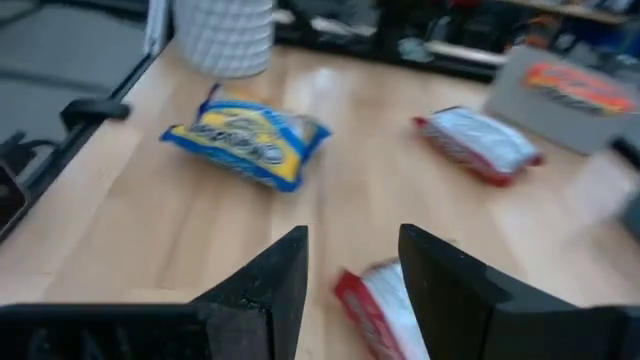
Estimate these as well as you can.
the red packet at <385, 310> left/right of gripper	right
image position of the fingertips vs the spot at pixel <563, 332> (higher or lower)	higher
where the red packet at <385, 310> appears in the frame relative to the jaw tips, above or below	below
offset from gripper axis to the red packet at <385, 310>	3.0 centimetres right, 9.3 centimetres down
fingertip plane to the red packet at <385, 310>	6.8 centimetres
